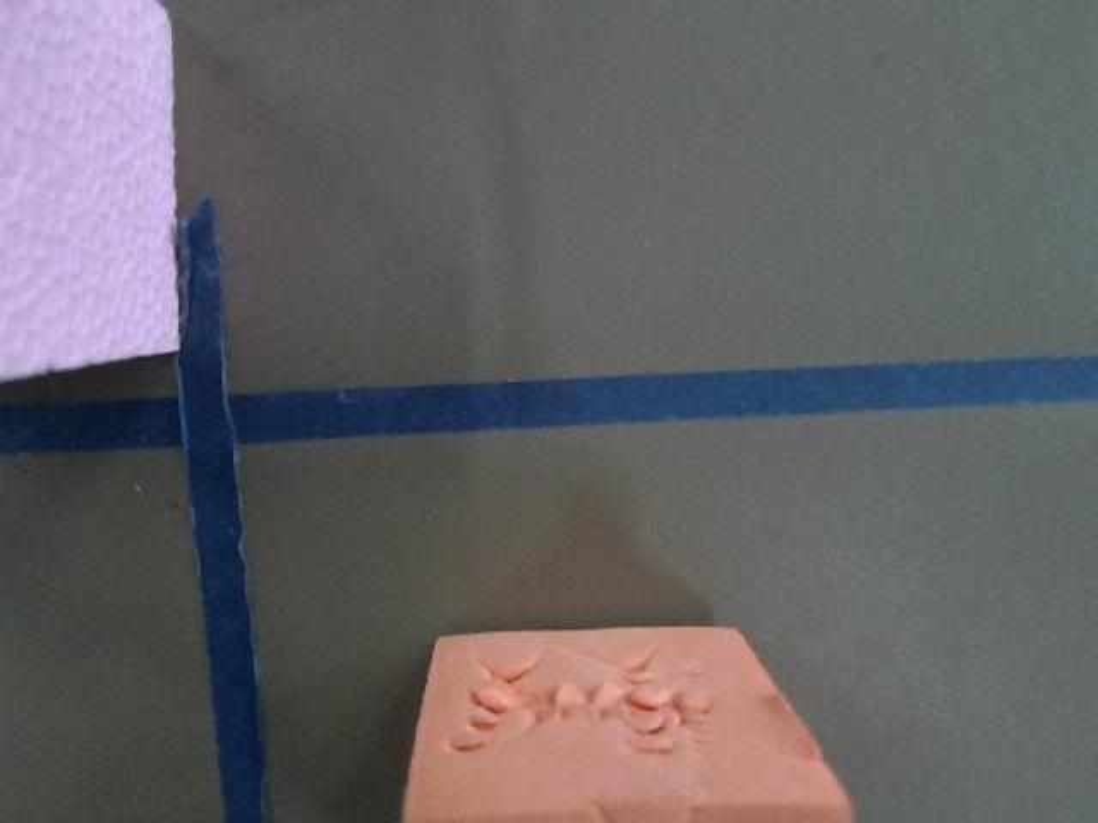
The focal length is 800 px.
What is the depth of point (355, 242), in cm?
15.3
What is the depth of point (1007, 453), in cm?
17.2
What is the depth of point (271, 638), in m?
0.163
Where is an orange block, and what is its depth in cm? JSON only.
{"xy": [601, 724], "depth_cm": 12.5}
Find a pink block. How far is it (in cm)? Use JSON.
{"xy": [86, 64], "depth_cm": 11.3}
